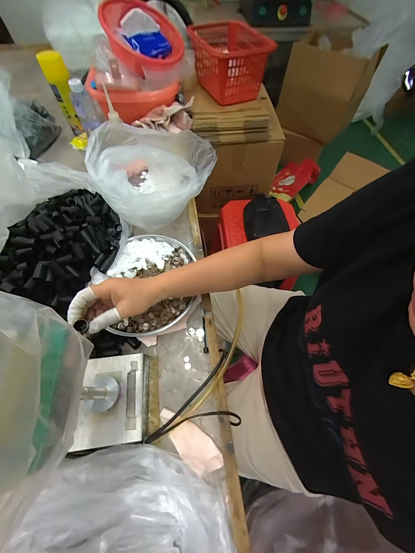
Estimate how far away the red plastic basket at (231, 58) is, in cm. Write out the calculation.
Edges: (192, 47), (276, 47)
Real size across the view ≈ 27.8 cm
Size in the image = 276 - 192 = 84 px
Focal length ≈ 210 px
Depth = focal length · real size / size in the image = 210 · 27.8 / 84 = 69.5 cm
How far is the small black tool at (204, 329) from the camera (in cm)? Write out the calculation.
Edges: (204, 318), (205, 353)
Real size across the view ≈ 7.1 cm
Size in the image = √((205 - 204)² + (353 - 318)²) = 35 px
Depth = focal length · real size / size in the image = 210 · 7.1 / 35 = 42.6 cm
